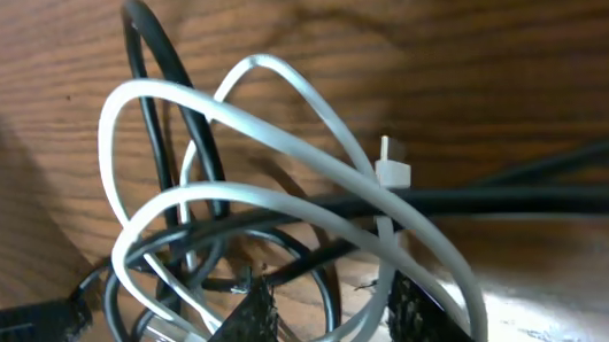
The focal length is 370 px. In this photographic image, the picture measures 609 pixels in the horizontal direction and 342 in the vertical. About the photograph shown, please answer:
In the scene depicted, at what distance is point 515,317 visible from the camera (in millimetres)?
96

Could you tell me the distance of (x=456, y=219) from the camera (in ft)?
0.326

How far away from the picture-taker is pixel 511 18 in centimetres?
8.5

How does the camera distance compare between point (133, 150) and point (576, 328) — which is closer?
point (576, 328)

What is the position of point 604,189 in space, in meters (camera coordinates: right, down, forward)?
(0.068, 0.004, 0.081)

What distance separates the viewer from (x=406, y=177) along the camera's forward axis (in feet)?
0.337

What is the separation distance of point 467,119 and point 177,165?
0.109 m

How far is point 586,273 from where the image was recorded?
8.6 centimetres

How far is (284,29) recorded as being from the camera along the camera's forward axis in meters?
0.115

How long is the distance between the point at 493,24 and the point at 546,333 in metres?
0.080

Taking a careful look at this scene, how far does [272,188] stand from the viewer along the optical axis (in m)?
0.129

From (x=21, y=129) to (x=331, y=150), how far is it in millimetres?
186

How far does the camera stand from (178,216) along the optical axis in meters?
0.146

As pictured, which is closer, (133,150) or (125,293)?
(133,150)

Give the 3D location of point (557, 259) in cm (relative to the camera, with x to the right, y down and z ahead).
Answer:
(6.3, 2.2, 8.9)

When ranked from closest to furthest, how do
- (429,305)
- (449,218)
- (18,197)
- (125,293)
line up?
1. (429,305)
2. (449,218)
3. (125,293)
4. (18,197)

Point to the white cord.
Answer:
[256,62]

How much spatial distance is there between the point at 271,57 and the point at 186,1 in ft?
0.137
